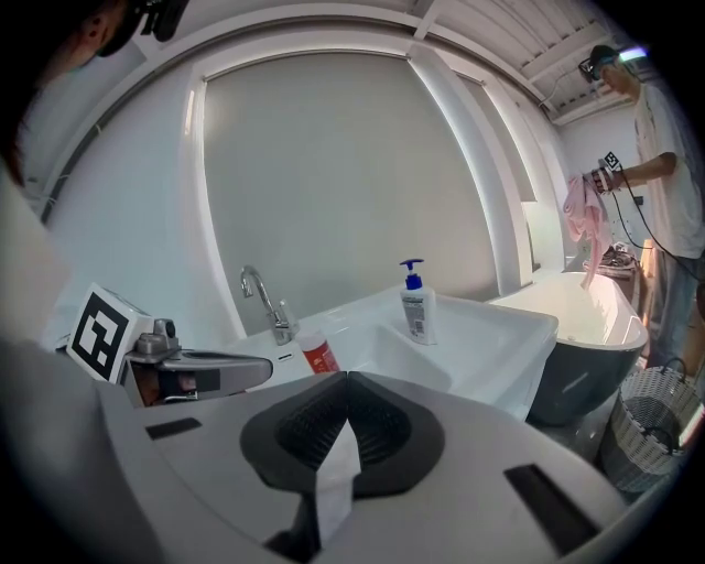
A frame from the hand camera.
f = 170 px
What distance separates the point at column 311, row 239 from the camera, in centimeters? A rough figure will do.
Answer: 68 centimeters
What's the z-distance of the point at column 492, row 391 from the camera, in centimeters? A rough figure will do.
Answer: 15 centimeters
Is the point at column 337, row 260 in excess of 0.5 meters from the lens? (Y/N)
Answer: Y
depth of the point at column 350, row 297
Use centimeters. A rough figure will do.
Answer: 73 centimeters
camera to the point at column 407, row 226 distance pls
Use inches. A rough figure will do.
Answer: 30 inches
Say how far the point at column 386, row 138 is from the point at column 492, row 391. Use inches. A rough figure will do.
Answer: 42 inches
